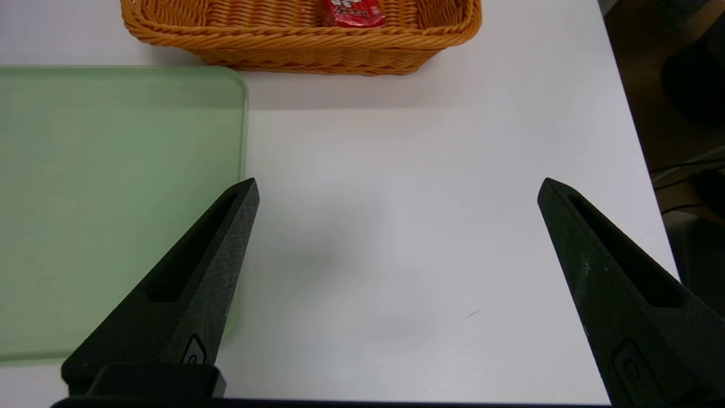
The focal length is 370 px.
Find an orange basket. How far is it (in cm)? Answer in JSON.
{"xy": [301, 45], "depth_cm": 29.6}
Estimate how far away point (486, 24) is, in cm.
42.2
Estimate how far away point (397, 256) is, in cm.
32.8
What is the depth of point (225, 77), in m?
0.37
